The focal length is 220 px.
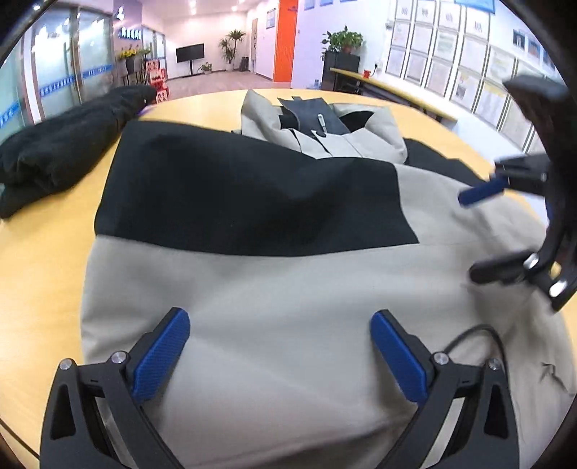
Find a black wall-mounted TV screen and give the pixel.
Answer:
(189, 54)

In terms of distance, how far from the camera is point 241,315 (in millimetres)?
117

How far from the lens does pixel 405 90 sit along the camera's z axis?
143.1 centimetres

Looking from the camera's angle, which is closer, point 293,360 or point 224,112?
point 293,360

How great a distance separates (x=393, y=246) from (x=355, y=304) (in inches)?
2.24

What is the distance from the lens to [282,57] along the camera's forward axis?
331.7 centimetres

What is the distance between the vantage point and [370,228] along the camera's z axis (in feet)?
0.501

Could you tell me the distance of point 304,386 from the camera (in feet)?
0.308

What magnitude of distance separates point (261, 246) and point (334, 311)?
0.193 feet

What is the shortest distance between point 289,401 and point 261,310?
0.171 feet

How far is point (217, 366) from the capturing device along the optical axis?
0.096 metres

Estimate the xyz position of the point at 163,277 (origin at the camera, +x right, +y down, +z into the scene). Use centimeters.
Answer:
(-7.0, 1.9, 11.7)

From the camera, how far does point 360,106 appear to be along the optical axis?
29.5 centimetres

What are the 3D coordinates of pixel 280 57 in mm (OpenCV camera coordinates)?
(-15, -3874, 3319)

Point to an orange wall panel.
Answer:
(285, 36)

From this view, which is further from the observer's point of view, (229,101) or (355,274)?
(229,101)

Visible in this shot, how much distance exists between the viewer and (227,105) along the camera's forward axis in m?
0.414

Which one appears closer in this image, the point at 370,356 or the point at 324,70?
the point at 370,356

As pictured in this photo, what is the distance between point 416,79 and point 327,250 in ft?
7.207

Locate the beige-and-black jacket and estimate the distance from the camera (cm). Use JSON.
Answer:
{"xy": [274, 289], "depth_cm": 12.7}
